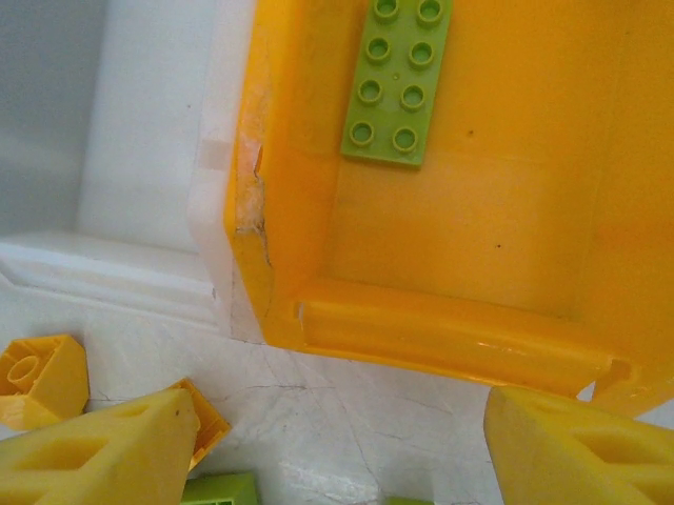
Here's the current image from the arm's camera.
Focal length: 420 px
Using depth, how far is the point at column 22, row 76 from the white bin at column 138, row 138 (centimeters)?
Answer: 4.6 cm
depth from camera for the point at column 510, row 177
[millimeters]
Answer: 157 mm
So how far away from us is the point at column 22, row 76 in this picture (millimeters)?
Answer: 155 mm
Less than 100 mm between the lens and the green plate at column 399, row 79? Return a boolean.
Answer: false
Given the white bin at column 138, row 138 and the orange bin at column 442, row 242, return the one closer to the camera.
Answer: the orange bin
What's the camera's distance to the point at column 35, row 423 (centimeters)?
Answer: 18.0 cm
